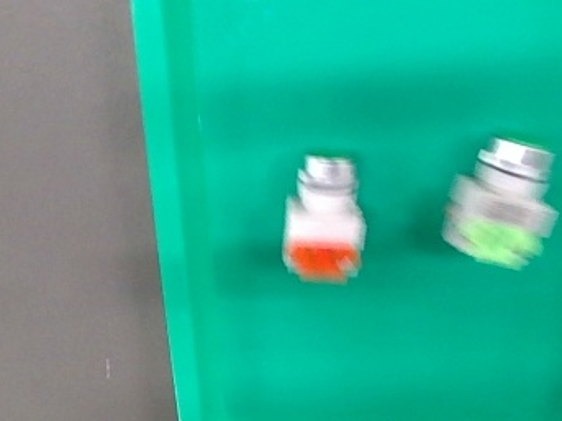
> Quick one: depth of the surface at 176,230?
328 millimeters
> Depth reading at the surface at 464,53?
327 millimeters
> How far away from the viewer does the surface at 543,172 sit?
327 millimeters
> Depth of the surface at 361,144 from the viewer?
342 millimeters
> Estimate the distance that separates the surface at 413,194 and the surface at 361,144.
40 millimeters
